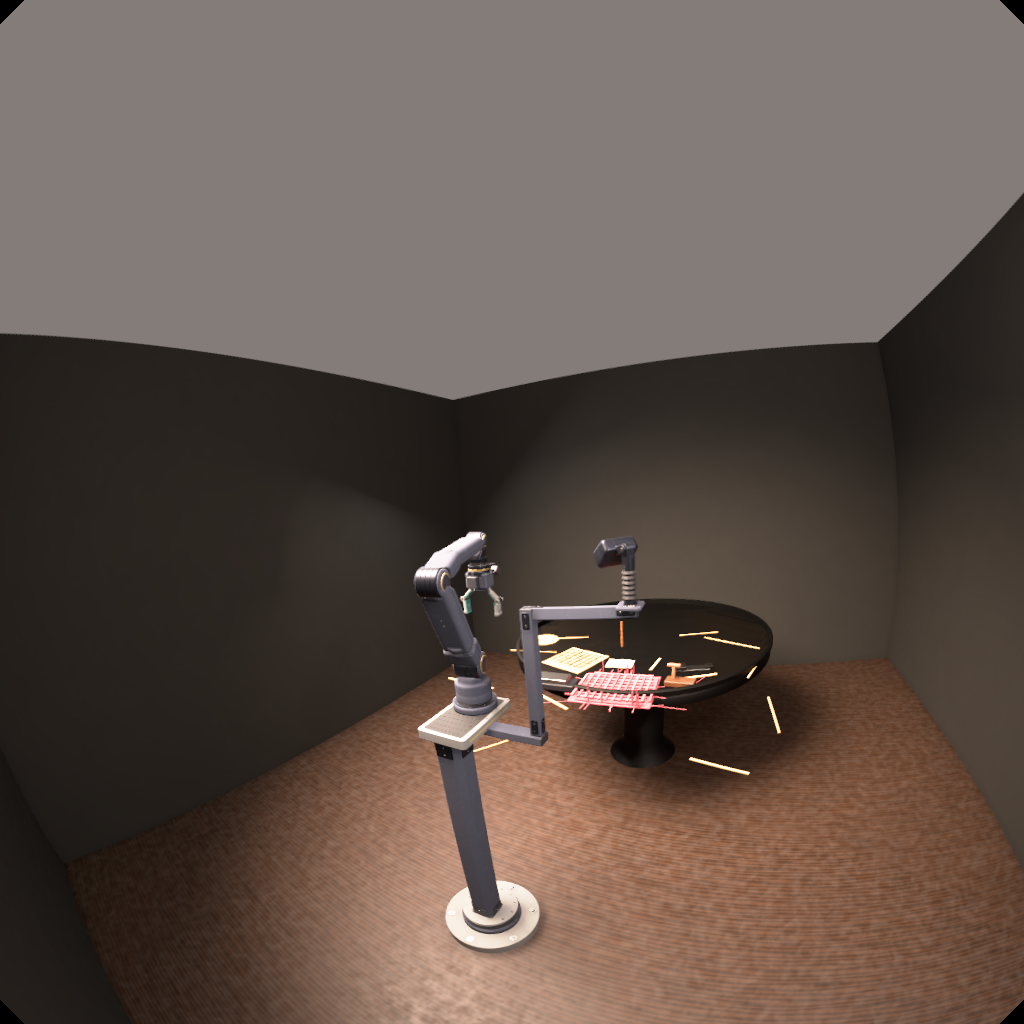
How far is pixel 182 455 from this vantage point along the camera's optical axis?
5.989 feet

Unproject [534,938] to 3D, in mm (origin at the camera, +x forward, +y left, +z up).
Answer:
(996, -82, -1556)

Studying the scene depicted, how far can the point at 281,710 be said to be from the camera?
2.245 metres

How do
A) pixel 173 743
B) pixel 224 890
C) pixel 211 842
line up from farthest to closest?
pixel 173 743, pixel 211 842, pixel 224 890

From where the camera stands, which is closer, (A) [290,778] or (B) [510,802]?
(B) [510,802]

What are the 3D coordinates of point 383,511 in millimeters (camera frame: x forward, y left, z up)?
(3268, 1016, 4)

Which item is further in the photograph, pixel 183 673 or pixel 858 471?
pixel 858 471

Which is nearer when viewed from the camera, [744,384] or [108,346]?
[108,346]

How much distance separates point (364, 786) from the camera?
201.6 centimetres

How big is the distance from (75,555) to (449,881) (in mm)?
2261

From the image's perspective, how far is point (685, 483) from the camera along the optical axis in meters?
3.238

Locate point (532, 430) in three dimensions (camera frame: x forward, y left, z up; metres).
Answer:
(3.823, -0.186, 0.741)

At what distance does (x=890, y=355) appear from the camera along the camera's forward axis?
2.155 m

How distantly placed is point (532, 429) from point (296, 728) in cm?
310.1

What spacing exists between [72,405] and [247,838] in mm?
2321

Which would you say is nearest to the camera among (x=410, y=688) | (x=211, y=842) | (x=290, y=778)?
(x=211, y=842)

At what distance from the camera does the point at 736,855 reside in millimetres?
1222

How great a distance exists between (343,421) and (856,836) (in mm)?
3945

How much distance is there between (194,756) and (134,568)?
3.608ft

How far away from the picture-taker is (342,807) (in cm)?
180.3

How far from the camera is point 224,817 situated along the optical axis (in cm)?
153.1

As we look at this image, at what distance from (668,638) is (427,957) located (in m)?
1.917

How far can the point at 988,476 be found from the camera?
115.6 cm
